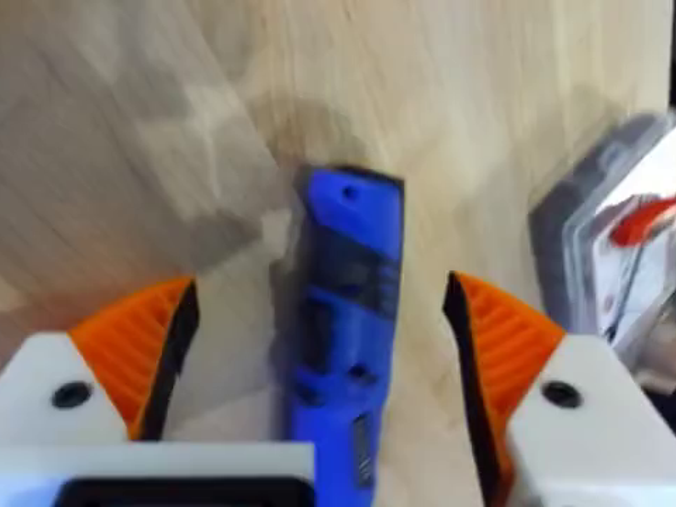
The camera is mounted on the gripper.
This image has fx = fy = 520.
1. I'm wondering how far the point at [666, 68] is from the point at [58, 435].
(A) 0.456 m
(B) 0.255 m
(A)
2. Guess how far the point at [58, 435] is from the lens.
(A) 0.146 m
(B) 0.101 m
(B)
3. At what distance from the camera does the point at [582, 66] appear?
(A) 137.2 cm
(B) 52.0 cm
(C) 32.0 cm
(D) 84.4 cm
(C)
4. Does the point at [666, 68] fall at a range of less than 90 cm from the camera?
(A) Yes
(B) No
(A)
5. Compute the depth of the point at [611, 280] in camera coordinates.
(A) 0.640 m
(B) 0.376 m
(B)
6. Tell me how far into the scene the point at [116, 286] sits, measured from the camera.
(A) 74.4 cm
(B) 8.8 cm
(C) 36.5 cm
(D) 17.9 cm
(D)
